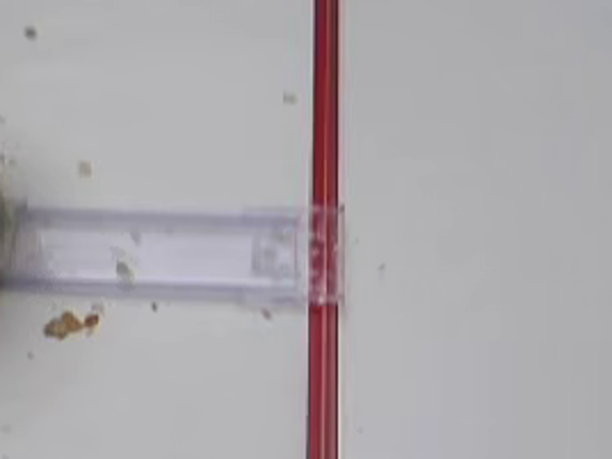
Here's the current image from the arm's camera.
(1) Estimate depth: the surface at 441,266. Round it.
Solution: 40 centimeters
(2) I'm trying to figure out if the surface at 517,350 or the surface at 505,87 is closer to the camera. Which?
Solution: The surface at 517,350
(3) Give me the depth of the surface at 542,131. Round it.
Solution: 43 centimeters
